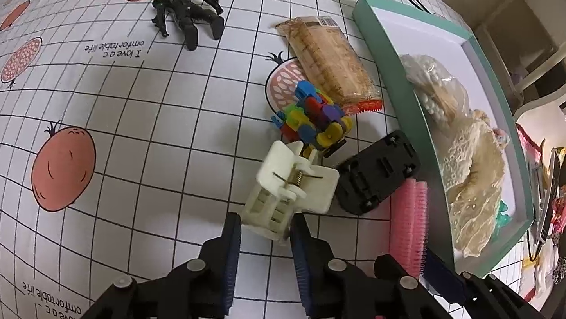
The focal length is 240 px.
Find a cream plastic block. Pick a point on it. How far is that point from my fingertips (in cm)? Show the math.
Where the fingertips would meet: at (262, 222), depth ≈ 13.1 cm
Cream plastic block: at (275, 198), depth ≈ 11.0 cm
Forward = object depth - fingertip depth = 11.0 - 13.1 = -2.1 cm
Right of the fingertips ≈ 0.6 cm
Down from the fingertips ≈ -1.7 cm
Total distance = √(forward² + right² + down²) = √((-2.1)² + 0.6² + (-1.7)²) = 2.8 cm
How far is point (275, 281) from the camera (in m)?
0.132
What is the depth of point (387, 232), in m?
0.152
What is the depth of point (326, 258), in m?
0.084
